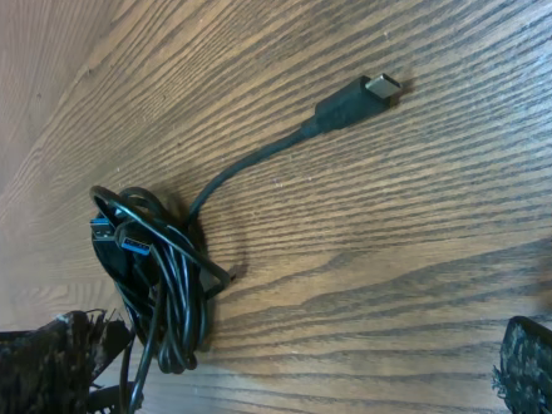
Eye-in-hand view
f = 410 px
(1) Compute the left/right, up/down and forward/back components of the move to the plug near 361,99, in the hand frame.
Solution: Right by 1.6 cm; up by 4.5 cm; forward by 4.7 cm
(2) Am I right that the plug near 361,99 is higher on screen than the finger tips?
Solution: Yes
